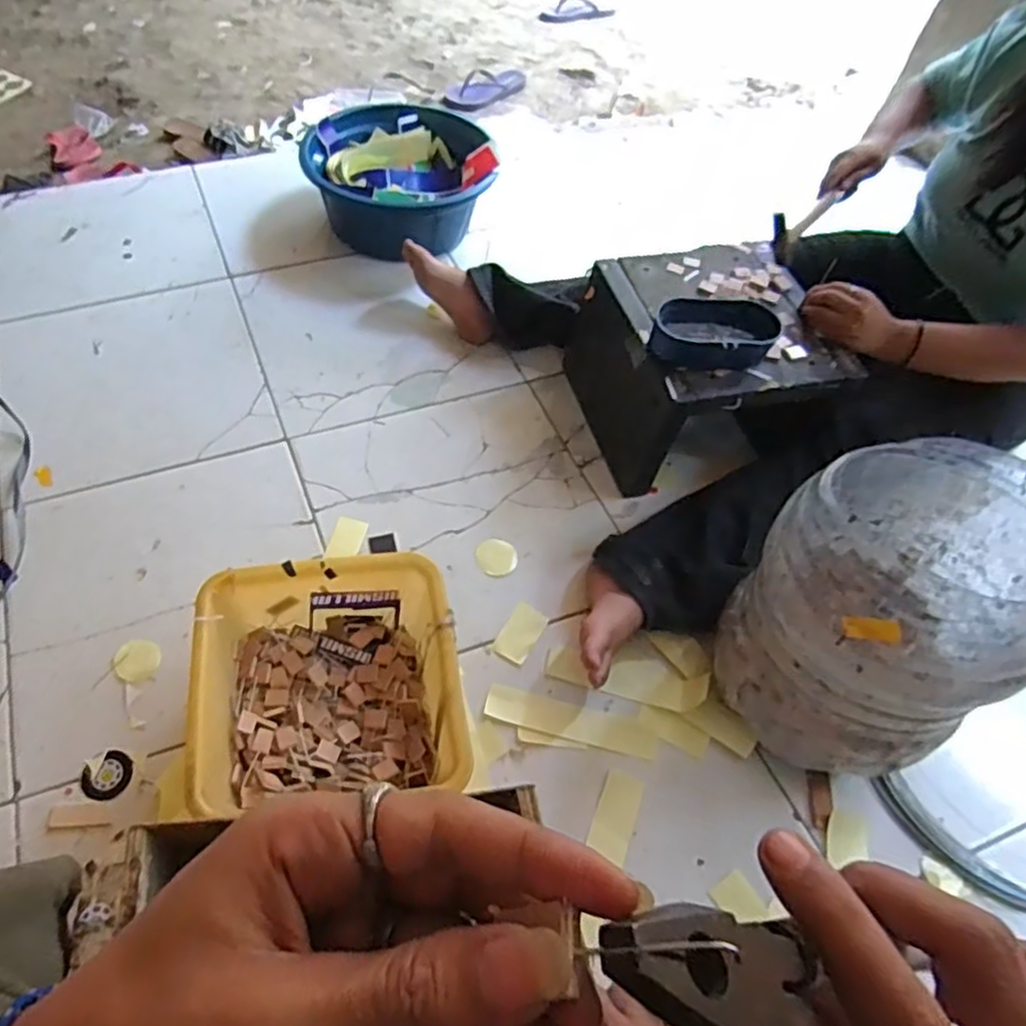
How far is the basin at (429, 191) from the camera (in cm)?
130.6
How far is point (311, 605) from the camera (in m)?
0.725
